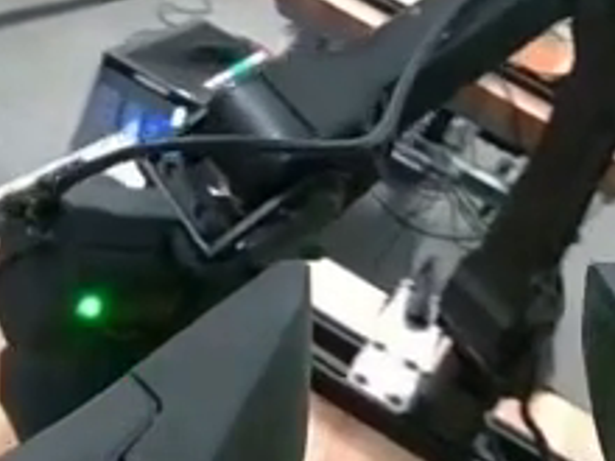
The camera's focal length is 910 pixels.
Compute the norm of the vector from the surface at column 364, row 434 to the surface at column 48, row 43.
261.5 cm.
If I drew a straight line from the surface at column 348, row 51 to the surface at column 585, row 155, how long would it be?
19.1 cm.
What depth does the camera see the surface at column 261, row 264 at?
41.3 cm.
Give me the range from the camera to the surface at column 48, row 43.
302.4 cm.
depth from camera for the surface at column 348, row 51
44.8 cm.
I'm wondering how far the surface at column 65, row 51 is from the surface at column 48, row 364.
280.3 cm.
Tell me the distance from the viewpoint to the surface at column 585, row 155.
55.3 cm.
